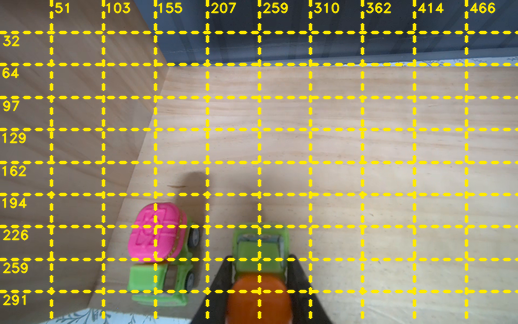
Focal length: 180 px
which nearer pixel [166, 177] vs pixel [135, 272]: pixel [135, 272]
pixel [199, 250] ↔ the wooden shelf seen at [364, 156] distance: 13.9 centimetres
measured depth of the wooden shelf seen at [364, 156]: 14.4 centimetres
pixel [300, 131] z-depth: 15.6 centimetres
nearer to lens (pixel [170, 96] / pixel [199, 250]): pixel [199, 250]
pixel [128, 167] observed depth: 14.4 centimetres
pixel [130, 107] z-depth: 14.3 centimetres
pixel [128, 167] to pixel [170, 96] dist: 7.4 centimetres
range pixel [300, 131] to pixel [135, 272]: 14.0 centimetres
